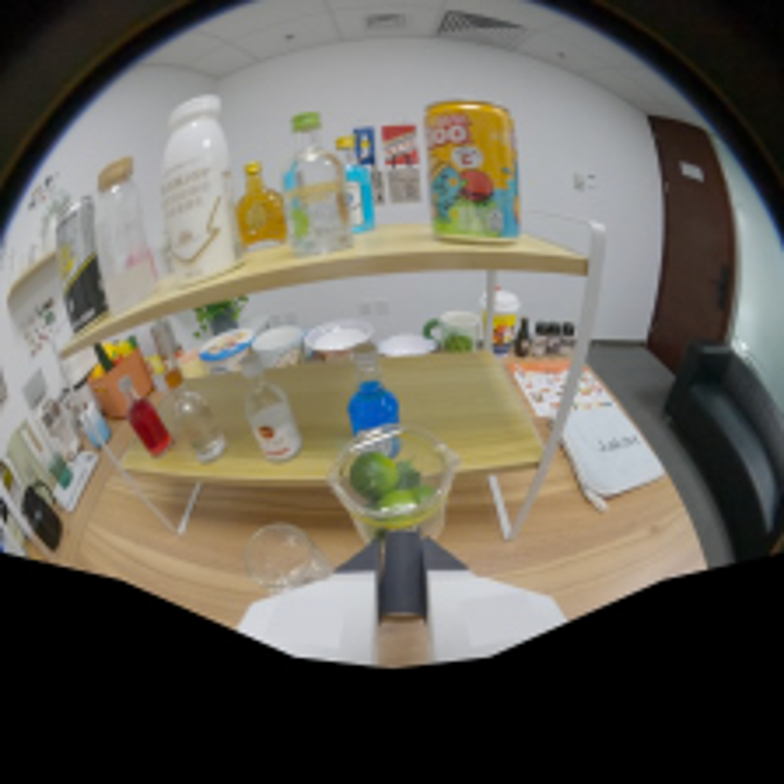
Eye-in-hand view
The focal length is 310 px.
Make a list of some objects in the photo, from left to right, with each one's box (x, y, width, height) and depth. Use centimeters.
- red liquid bottle: [119, 378, 56, 80]; 25.0 cm
- clear glass bottle: [164, 357, 64, 105]; 23.5 cm
- clear glass bottle: [238, 161, 49, 91]; 22.6 cm
- clear glass bottle: [242, 354, 59, 108]; 23.8 cm
- clear glass bowl: [245, 522, 87, 73]; 25.7 cm
- clear glass bottle: [284, 112, 70, 144]; 14.5 cm
- clear glass bottle: [336, 136, 38, 98]; 21.3 cm
- blue liquid bottle: [346, 343, 53, 91]; 22.6 cm
- yellow beverage can: [424, 102, 98, 140]; 11.5 cm
- clear glass bottle: [560, 322, 18, 35]; 65.3 cm
- white cloth bag: [564, 406, 101, 105]; 40.4 cm

